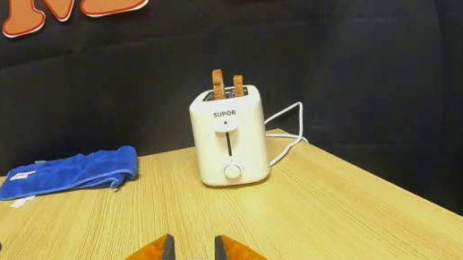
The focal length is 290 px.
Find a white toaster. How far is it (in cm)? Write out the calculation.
Location: (229, 137)
Edge pixels: (194, 139), (264, 128)
Size in the image = sqrt((264 - 194)^2 + (139 - 128)^2) = 71 px
Physical size ≈ 11.0 cm
Depth = focal length * physical size / size in the image = 290 * 11.0 / 71 = 44.9 cm
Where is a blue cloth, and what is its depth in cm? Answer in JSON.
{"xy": [102, 169], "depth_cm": 54.5}
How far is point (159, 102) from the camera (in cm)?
64.3
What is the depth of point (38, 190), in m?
0.520
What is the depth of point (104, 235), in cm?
34.9
